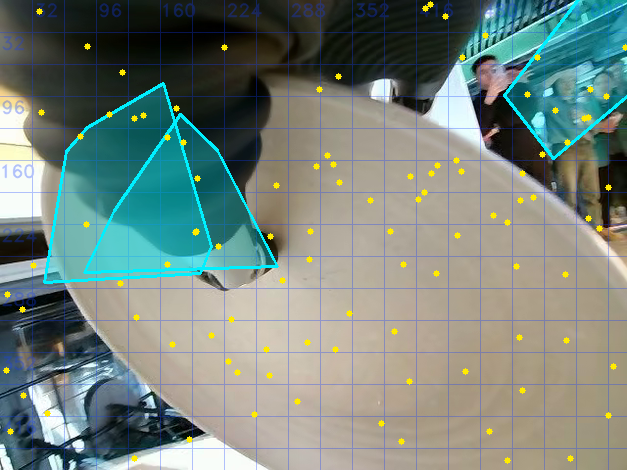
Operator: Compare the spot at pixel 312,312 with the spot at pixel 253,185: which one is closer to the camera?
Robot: The spot at pixel 253,185.
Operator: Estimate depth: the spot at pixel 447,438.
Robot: 12.5 cm.
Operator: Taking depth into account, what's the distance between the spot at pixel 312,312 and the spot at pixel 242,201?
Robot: 8.1 cm.
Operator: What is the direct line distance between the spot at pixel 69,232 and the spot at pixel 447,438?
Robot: 16.1 cm.
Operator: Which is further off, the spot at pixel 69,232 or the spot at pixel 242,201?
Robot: The spot at pixel 69,232.
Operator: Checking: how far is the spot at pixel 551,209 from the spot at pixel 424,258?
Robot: 3.5 cm.
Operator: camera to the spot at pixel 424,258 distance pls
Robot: 9.2 cm.
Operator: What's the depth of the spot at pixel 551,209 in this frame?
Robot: 6.2 cm.
